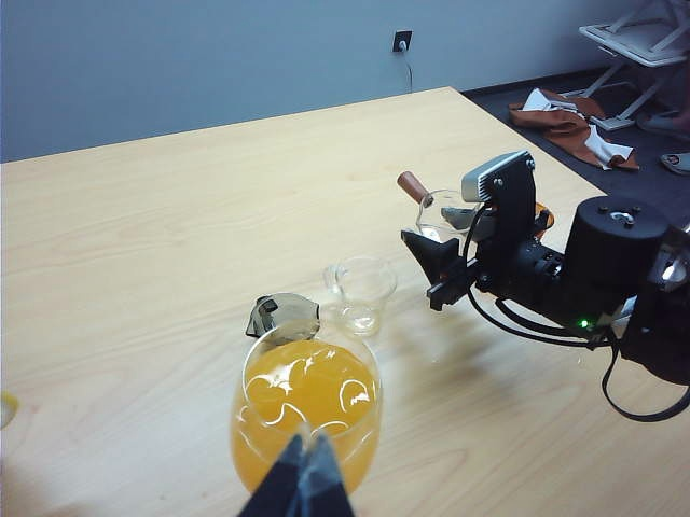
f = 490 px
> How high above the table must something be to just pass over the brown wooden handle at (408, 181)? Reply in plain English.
The top of the brown wooden handle at (408, 181) is 106 mm above the table.
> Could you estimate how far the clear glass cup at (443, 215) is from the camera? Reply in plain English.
The clear glass cup at (443, 215) has a depth from the camera of 471 mm.
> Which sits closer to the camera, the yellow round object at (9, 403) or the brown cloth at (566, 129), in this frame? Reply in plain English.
Of the yellow round object at (9, 403) and the brown cloth at (566, 129), the camera is closer to the yellow round object.
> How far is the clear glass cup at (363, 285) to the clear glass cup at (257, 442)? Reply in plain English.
The estimated distance from the clear glass cup at (257, 442) to the clear glass cup at (363, 285) is 338 mm.
